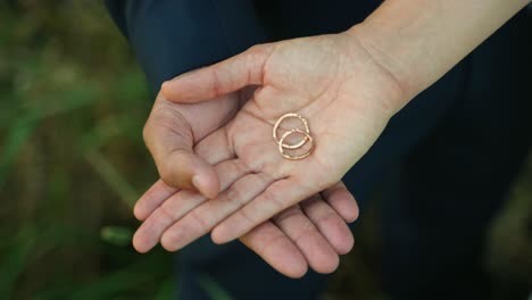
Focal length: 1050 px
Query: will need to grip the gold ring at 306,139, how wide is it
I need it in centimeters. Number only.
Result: 2.0
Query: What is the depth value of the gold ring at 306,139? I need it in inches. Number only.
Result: 23.8
